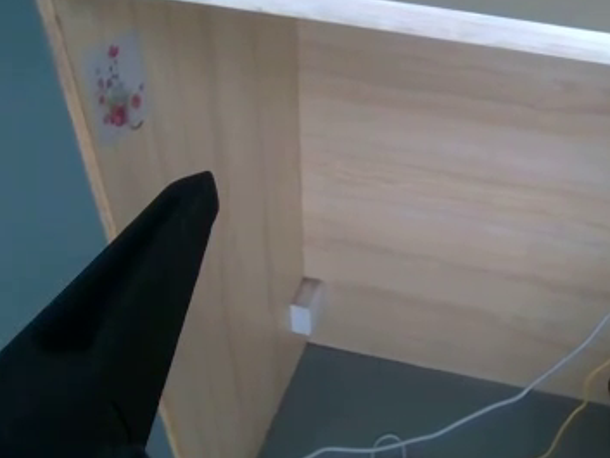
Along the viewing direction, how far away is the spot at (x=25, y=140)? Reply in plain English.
About 1780 mm from the camera.
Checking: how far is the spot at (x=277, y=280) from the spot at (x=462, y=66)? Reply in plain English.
Somewhere around 512 mm.
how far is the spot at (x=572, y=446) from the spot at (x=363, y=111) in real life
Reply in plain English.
Roughly 832 mm.
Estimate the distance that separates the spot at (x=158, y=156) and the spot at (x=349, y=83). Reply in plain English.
Close to 470 mm.
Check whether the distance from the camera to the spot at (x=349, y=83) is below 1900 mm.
yes
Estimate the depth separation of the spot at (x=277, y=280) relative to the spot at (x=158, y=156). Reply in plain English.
by 514 mm
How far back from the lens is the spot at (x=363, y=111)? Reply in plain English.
About 963 mm from the camera.
